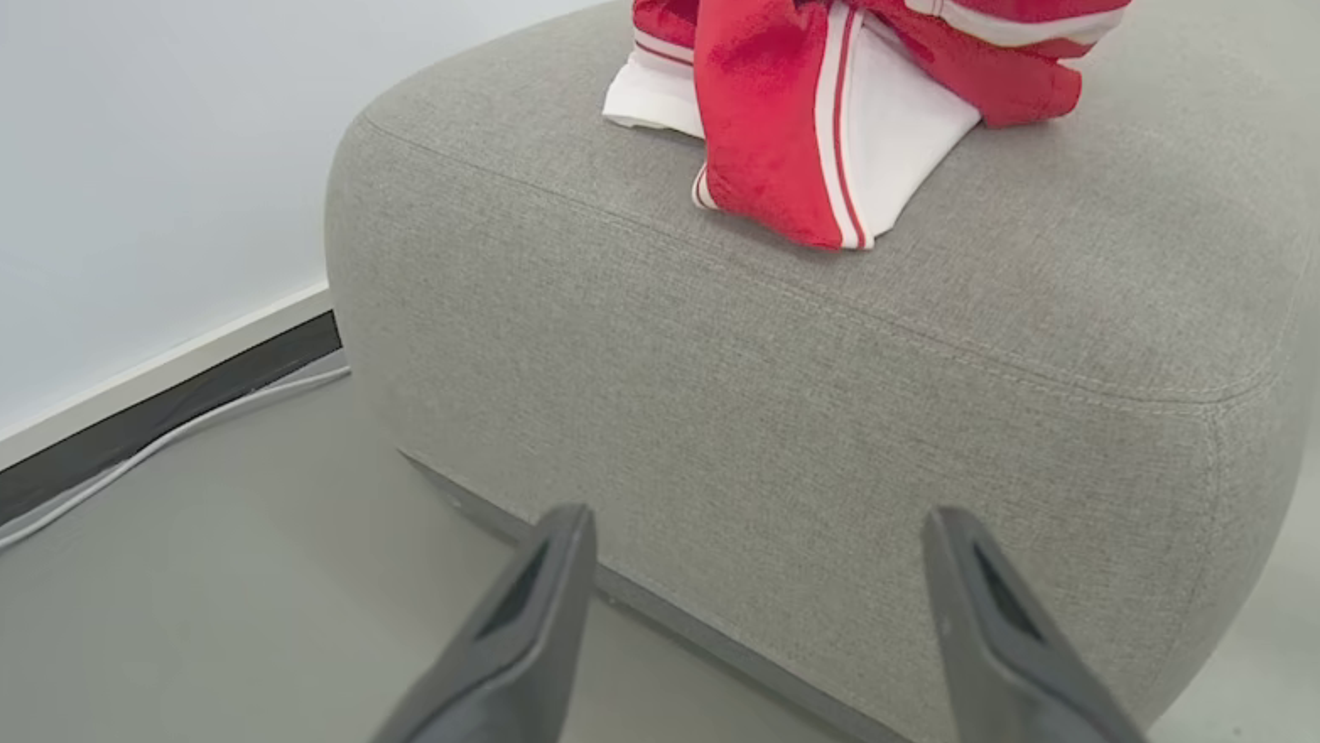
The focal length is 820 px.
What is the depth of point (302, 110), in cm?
67.9
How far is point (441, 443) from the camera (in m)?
0.519
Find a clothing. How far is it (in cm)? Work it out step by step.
Location: (870, 29)
Endpoints: (618, 76), (1079, 76)
Span in pixels = 1079 − 618 = 461 px
True span ≈ 22.5 cm
Distance = focal length × true span / span in pixels = 820 × 22.5 / 461 = 40.0 cm
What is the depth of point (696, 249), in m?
0.369
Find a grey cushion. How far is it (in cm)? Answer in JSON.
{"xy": [1035, 367], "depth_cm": 32.2}
